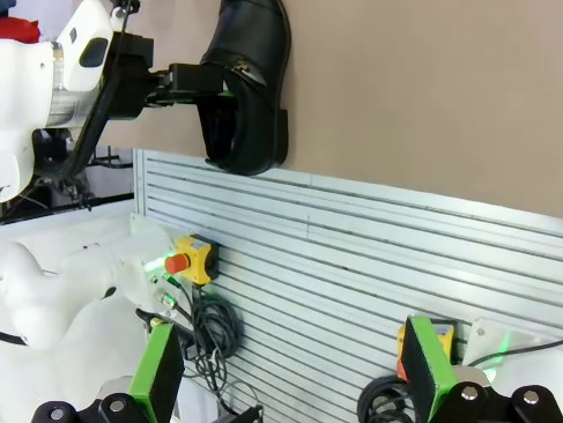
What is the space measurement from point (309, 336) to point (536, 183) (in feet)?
1.660

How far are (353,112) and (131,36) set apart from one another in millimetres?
252

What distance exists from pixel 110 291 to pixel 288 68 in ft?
1.985

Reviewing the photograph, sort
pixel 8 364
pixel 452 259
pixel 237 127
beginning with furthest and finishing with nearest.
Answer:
pixel 8 364 → pixel 452 259 → pixel 237 127

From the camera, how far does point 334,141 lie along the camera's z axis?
471 millimetres

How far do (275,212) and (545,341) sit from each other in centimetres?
48.1

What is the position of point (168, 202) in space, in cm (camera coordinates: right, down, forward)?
(-25.7, -2.0, 92.9)

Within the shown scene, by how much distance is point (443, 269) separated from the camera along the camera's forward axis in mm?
554

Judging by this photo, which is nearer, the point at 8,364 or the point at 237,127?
the point at 237,127

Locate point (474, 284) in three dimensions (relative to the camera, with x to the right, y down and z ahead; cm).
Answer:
(26.4, 10.1, 52.8)

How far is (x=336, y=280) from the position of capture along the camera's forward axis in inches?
26.61

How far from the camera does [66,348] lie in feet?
4.623

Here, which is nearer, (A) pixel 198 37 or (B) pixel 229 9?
(B) pixel 229 9

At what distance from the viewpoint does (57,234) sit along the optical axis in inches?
41.53

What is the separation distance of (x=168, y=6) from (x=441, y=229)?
0.542 metres

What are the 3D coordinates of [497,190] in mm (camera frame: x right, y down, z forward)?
(207, -20, 365)

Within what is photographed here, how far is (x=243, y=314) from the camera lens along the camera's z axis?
2.747 feet

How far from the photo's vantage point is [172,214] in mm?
923

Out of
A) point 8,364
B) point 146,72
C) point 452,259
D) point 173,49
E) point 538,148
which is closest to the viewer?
point 538,148

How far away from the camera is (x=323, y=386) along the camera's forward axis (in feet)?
2.418

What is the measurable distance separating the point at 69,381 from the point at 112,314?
337mm

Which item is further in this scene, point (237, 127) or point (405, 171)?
point (237, 127)

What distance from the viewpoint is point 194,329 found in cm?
89.8
